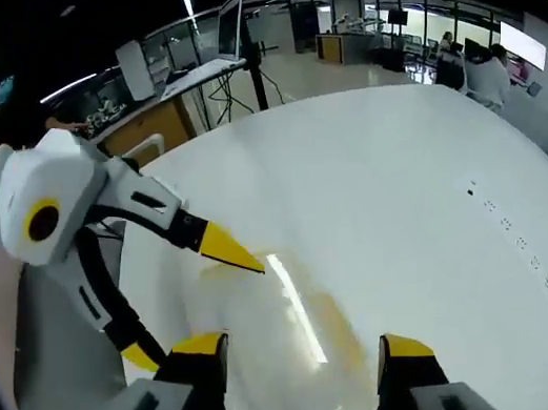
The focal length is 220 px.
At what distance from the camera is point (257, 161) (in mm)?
405

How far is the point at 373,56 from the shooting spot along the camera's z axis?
11.539 feet

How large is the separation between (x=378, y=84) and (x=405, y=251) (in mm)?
3171

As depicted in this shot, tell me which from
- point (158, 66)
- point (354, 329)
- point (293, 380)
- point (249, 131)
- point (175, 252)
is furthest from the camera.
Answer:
point (158, 66)

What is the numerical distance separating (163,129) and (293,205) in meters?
1.631

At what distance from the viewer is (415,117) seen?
1.469 ft

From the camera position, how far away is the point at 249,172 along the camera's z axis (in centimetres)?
38.5

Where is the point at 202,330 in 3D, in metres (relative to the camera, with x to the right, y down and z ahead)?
(-0.084, 0.136, 0.210)

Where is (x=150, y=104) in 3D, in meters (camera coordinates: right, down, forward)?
(-0.934, -0.771, 1.362)

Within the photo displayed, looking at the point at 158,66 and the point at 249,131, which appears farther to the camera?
the point at 158,66

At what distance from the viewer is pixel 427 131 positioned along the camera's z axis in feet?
1.290

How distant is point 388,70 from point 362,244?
4306mm

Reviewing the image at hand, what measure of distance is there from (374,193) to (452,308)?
189mm

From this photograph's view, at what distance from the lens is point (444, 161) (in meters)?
0.318

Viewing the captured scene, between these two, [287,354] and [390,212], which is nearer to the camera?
[287,354]

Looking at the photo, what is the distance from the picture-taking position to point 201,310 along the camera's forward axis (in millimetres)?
228

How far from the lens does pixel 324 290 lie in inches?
8.50

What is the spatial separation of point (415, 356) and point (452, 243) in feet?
0.734

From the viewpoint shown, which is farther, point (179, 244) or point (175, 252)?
point (175, 252)

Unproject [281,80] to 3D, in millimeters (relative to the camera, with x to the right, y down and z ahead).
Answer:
(64, -2006, 3161)

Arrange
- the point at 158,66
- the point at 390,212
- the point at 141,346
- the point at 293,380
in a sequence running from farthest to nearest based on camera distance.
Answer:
the point at 158,66 > the point at 390,212 > the point at 293,380 > the point at 141,346

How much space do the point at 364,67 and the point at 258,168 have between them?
420.8 cm

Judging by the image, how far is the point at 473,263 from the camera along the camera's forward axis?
0.184 metres
